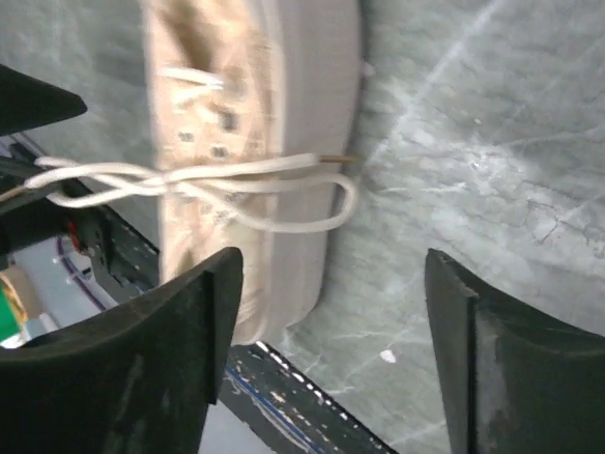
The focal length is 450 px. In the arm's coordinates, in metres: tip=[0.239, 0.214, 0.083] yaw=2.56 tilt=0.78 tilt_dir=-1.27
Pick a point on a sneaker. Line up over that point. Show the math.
Sneaker: at (253, 33)
Going straight down, the gripper lands at: (434, 195)
Error right in the image: about -0.054 m
Error up in the image: about 0.068 m
Image right, in the arm's axes = (cos(yaw), sin(yaw)) = (cos(2.56), sin(2.56)) = (-0.836, 0.549)
Image up, in the arm's axes = (-sin(yaw), cos(yaw)) = (-0.549, -0.836)
Move = error right * image right + error up * image up = -0.054 * (-0.836, 0.549) + 0.068 * (-0.549, -0.836) = (0.008, -0.086) m
New position = tip + move = (0.239, 0.214) + (0.008, -0.086) = (0.247, 0.128) m
Length of the move = sqrt(0.008^2 + (-0.086)^2) = 0.086 m
Lined up already (within 0.02 m)? 0.086 >= 0.02, so no
